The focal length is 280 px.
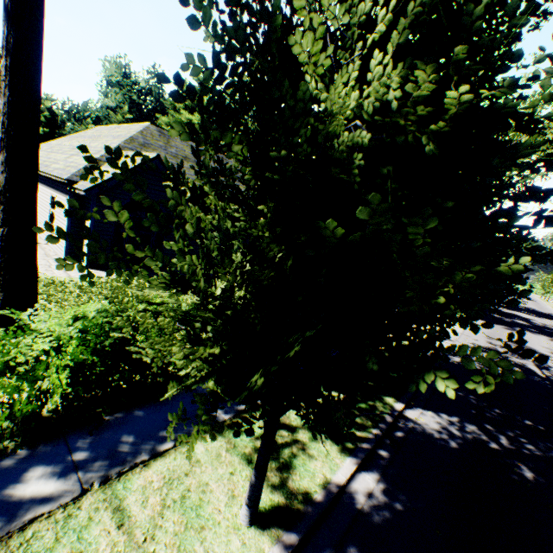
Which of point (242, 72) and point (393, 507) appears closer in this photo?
point (242, 72)

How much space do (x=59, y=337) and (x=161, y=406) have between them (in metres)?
2.14

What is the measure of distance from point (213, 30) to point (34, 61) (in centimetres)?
633

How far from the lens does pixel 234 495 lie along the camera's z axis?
12.6 feet

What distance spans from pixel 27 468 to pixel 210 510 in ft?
7.89

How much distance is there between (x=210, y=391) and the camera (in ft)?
7.64

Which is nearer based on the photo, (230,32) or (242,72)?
(230,32)

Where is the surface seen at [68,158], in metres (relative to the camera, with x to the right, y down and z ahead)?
(-11.03, -6.26, 14.67)

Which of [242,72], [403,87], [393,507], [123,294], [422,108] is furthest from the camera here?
[393,507]

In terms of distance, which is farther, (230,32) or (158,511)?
(158,511)

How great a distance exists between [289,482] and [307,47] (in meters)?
5.12

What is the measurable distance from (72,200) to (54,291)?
9341 millimetres

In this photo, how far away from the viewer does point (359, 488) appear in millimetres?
4535

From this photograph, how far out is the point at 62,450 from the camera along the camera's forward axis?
388cm

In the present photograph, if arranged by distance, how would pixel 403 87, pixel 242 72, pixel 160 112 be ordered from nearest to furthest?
pixel 242 72 → pixel 403 87 → pixel 160 112

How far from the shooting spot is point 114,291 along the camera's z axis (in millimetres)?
2965

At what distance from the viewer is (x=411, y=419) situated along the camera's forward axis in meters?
6.76

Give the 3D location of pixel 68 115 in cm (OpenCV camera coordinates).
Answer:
(-4009, -3109, 5334)

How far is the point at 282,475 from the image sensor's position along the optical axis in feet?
14.1

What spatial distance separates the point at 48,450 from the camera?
3.83 meters

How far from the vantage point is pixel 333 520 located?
3.93 meters

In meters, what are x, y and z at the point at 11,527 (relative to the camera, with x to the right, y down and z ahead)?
(-2.82, 2.68, 2.95)

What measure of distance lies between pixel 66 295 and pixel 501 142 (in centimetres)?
1072
